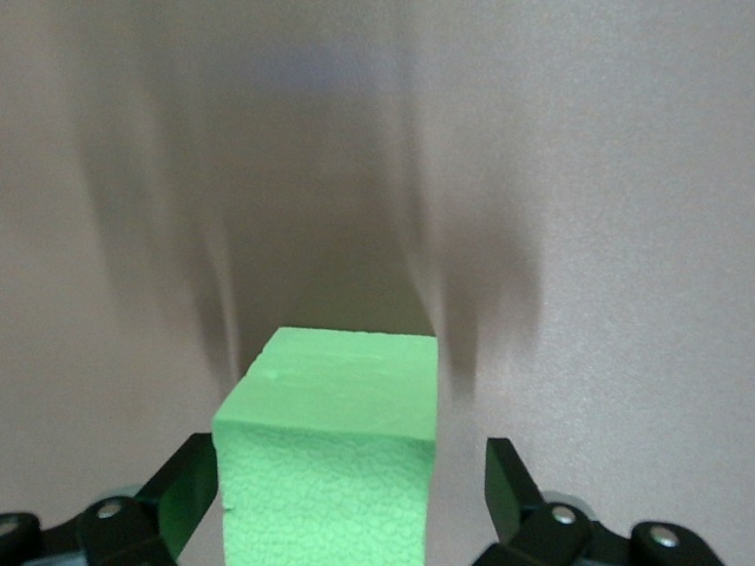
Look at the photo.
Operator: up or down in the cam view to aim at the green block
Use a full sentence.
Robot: For the fingers to point right at the green block, the wrist-cam view says move up.
